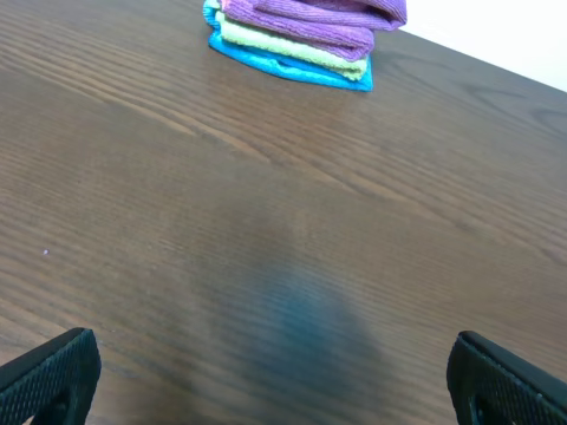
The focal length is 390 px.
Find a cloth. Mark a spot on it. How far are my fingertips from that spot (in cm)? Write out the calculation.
Where the fingertips would meet: pixel (265, 348), depth ≈ 9.5 cm
Cloth: pixel (247, 36), depth ≈ 36.0 cm
Forward = object depth - fingertip depth = 36.0 - 9.5 = 26.5 cm
Right of the fingertips ≈ -2.0 cm
Down from the fingertips ≈ -20.0 cm
Total distance = √(forward² + right² + down²) = √(26.5² + (-2.0)² + (-20.0)²) = 33.3 cm
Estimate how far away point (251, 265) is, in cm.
24.4
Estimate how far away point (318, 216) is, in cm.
28.3
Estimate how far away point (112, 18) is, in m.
0.376
